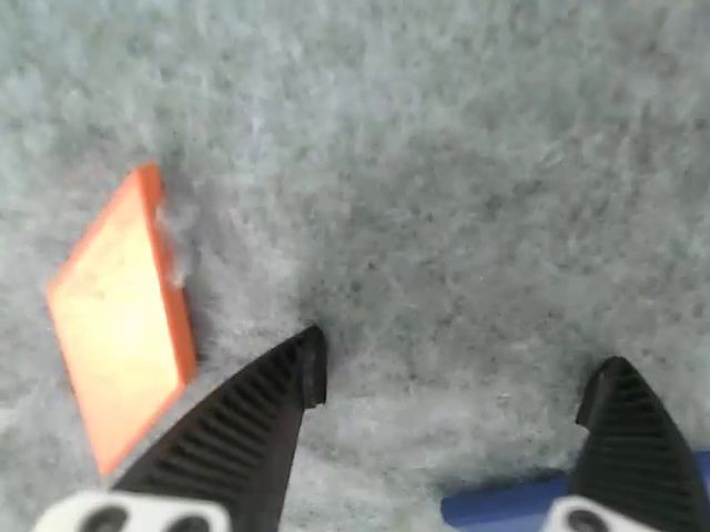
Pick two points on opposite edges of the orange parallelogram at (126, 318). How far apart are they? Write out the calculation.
Real size ≈ 2.9 cm
Edge pixels: (58, 340), (185, 300)
Apparent size = √((185 − 58)² + (340 − 300)²) = 133 px
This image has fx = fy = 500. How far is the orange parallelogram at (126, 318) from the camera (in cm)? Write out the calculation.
Distance = focal length × real size ÷ apparent size = 500 × 2.9 ÷ 133 = 10.9 cm
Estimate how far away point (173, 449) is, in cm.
8.4
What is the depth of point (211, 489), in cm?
7.9
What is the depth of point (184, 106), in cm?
9.9
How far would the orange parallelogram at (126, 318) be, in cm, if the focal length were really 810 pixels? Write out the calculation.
Distance = focal length × real size ÷ apparent size = 810 × 2.9 ÷ 133 = 17.7 cm
